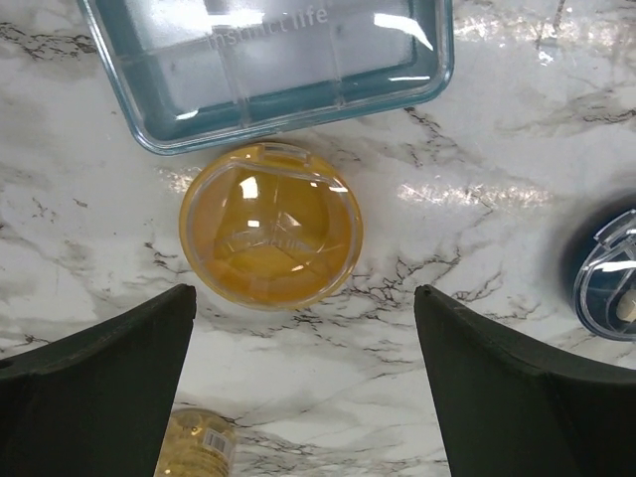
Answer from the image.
In this photo, does the teal pill organiser located at (267, 60) lie less than 80 mm from the point the shot was taken from?
no
Distance of the translucent orange dish located at (267, 225) from camera < 400 mm?
yes
How much distance separates the camera from the surface at (191, 382) (mm)?
222 mm
Say the depth of the surface at (33, 190). Measure in mm.
167 mm
